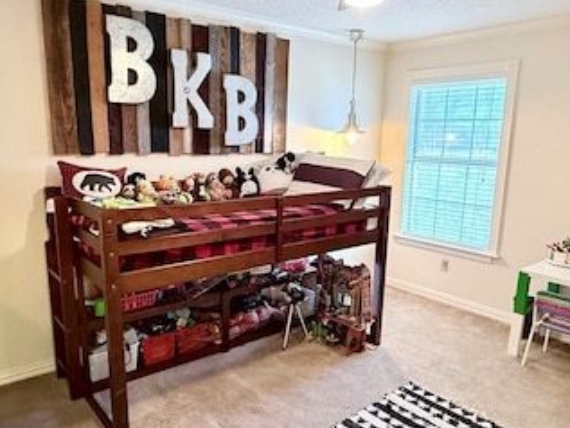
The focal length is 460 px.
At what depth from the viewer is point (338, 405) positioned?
2501 mm

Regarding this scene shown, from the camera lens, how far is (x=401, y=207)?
4464 mm

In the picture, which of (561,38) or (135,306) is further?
(561,38)

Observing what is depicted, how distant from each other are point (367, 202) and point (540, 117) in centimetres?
141

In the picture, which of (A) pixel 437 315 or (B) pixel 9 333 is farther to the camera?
(A) pixel 437 315

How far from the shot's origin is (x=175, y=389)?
261 centimetres

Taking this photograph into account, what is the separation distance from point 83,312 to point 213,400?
86 centimetres

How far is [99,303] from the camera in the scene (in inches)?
97.6

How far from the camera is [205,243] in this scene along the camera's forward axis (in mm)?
2325

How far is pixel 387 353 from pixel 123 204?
203 centimetres

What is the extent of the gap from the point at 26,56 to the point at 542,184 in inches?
139

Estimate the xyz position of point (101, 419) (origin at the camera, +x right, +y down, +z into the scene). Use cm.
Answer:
(-93, 105, 226)

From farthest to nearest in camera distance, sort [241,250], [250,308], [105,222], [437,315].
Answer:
[437,315] → [250,308] → [241,250] → [105,222]

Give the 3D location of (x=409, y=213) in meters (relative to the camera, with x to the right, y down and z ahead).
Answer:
(1.19, 0.01, 4.42)

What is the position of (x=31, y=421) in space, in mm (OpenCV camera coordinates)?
(-1306, 1074, 2285)

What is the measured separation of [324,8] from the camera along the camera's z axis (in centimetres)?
309

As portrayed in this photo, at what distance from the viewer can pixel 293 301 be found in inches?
128

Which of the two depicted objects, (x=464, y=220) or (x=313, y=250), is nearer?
(x=313, y=250)

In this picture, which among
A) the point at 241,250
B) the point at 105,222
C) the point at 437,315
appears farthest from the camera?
the point at 437,315

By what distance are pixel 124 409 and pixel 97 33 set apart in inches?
81.1

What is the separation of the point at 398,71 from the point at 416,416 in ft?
10.2

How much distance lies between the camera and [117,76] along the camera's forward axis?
108 inches

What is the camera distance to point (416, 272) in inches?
171
